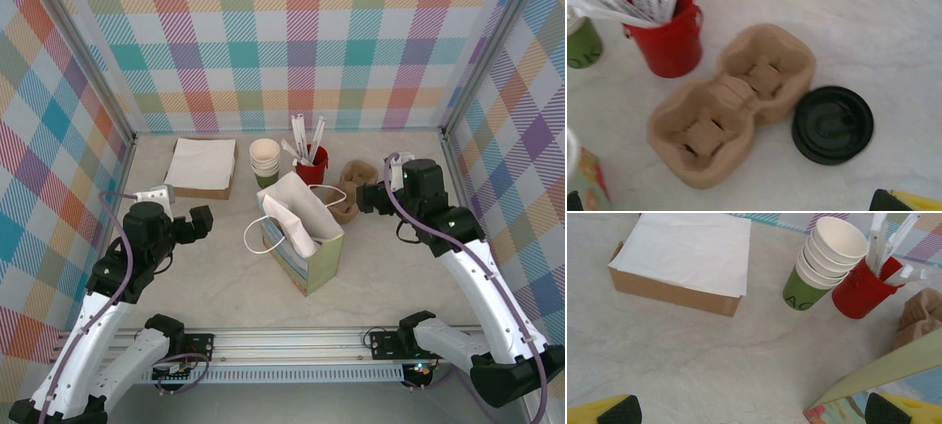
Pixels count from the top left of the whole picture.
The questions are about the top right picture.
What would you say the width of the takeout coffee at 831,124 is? 9.0 centimetres
